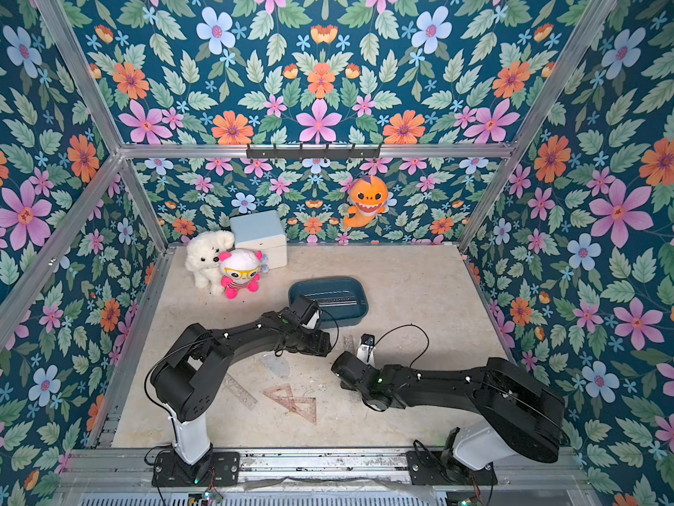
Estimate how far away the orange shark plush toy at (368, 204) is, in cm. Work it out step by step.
Actual size ≈ 10.8 cm
Opposite edges: (351, 201), (384, 207)
Size in pixels = √((384 − 351)² + (207 − 201)²) = 34 px
Focal length ≈ 310 px
Depth = focal length × actual size / size in pixels = 310 × 10.8 / 34 = 98.5 cm
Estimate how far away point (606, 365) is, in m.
0.704
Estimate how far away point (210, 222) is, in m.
1.185
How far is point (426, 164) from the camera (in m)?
1.010
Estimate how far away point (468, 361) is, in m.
0.938
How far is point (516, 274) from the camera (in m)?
0.977
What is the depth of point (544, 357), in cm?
87.1
